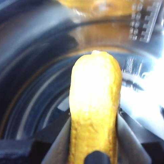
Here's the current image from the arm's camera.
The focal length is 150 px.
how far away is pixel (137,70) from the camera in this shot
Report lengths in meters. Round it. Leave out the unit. 0.13
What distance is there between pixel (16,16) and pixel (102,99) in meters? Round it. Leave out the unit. 0.08
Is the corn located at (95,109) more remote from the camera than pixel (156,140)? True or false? True
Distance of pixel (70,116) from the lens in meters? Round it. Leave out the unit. 0.11
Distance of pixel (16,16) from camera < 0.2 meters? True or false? True
